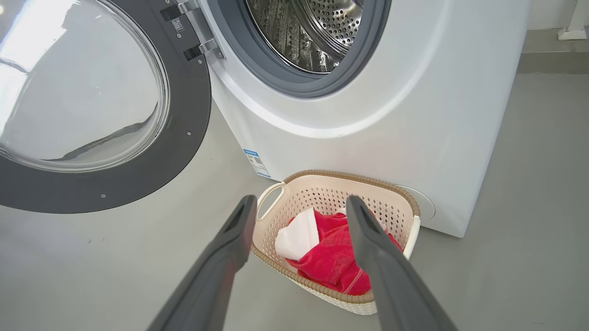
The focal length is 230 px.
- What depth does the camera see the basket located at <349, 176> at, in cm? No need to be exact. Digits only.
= 45
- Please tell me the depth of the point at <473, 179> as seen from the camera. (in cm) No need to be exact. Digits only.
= 31
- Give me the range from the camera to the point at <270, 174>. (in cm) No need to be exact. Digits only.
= 69
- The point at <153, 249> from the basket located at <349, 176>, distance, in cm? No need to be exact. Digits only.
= 62
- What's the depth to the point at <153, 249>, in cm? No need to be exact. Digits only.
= 67
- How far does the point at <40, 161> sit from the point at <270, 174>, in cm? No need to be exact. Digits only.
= 48
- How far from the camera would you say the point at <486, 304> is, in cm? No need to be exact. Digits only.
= 34
